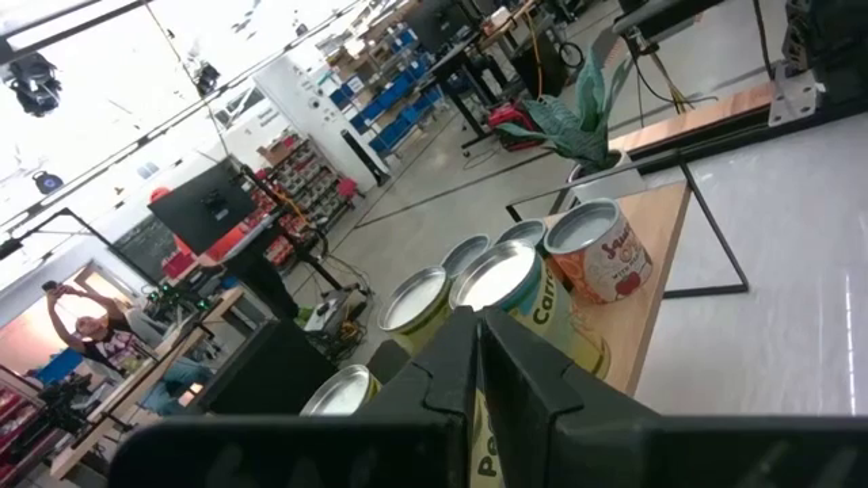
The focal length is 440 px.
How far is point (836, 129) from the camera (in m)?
0.54
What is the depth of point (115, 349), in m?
2.76
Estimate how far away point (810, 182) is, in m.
0.50
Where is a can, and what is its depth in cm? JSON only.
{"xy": [601, 256], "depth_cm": 31.9}
